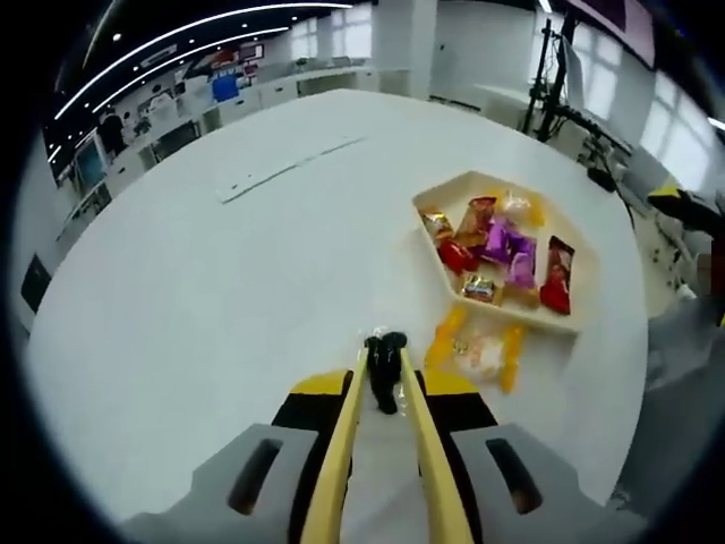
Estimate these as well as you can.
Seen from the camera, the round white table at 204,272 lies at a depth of 20.8 cm.
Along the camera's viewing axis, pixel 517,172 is 35.5 cm out.
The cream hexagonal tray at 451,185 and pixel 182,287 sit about 32.4 cm from each other.
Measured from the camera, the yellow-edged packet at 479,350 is 14.4 cm away.
